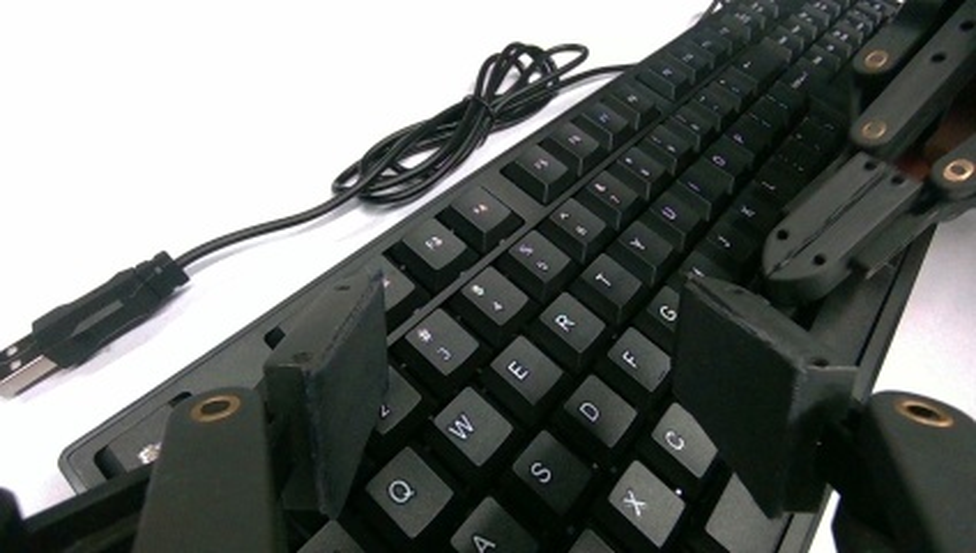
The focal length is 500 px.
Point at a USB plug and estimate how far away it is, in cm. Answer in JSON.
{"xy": [90, 321], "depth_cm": 12.0}
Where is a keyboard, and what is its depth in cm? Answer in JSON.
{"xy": [539, 450], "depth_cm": 10.8}
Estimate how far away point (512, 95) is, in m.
0.194
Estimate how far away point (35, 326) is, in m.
0.119
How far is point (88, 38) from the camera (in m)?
0.195
